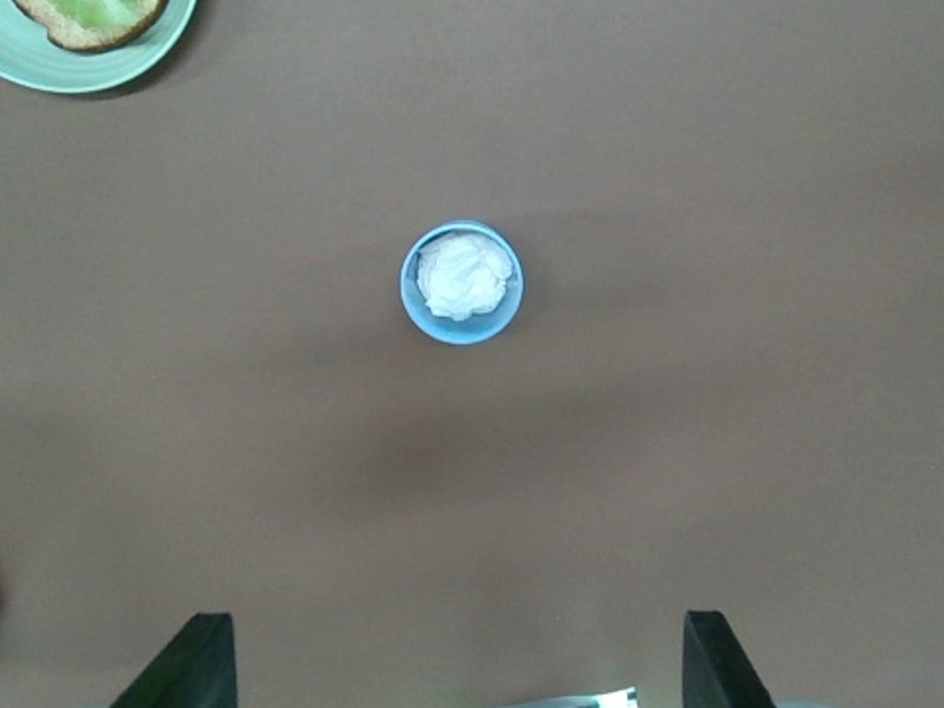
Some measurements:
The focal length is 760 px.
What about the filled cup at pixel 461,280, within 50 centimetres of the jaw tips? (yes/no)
Yes.
